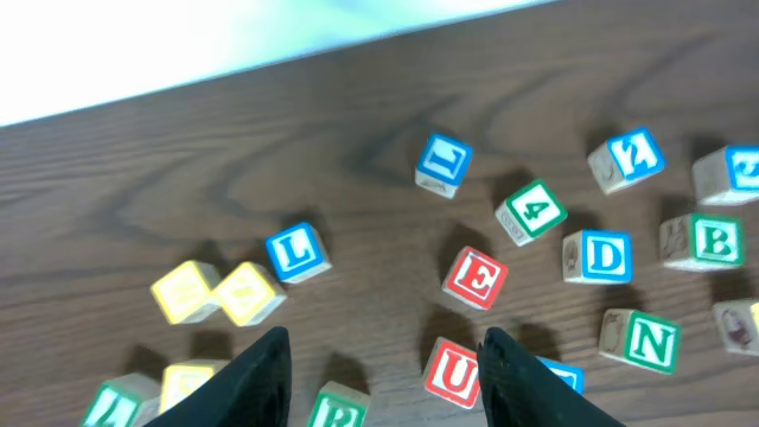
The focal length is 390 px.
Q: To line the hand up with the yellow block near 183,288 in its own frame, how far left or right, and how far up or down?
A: 12.7 cm to the left, 7.9 cm down.
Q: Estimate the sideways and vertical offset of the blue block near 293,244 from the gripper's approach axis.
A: 5.7 cm to the left, 5.5 cm down.
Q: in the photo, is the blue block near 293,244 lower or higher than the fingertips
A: Higher.
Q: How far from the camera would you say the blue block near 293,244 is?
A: 24.8 cm.
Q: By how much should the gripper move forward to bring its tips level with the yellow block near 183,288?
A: 12.8 cm.
